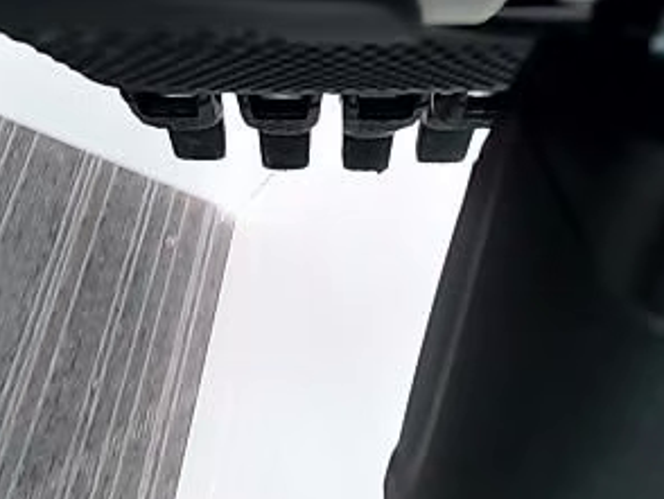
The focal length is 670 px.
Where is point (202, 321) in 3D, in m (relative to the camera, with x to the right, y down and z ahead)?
(-0.134, 0.074, 0.694)

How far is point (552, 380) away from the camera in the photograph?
0.052 metres

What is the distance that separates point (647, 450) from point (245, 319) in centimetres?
58.4

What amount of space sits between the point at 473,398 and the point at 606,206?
0.020m

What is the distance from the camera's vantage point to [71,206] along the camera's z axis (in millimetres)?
664

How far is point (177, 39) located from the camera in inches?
2.59

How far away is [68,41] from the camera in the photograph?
0.221 ft

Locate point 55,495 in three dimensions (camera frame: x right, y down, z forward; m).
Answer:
(-0.236, 0.209, 0.567)

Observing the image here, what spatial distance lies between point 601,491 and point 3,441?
607 millimetres

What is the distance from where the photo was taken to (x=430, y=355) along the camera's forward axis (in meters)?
0.067

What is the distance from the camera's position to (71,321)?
24.56 inches

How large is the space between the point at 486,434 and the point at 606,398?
0.036 ft

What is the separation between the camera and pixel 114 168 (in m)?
0.704

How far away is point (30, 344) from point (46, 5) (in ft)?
1.974

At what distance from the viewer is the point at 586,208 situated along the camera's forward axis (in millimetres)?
50

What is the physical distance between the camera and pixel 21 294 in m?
0.609

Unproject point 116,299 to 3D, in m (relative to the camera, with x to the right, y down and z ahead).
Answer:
(-0.211, 0.048, 0.656)

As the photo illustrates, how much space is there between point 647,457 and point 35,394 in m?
0.617
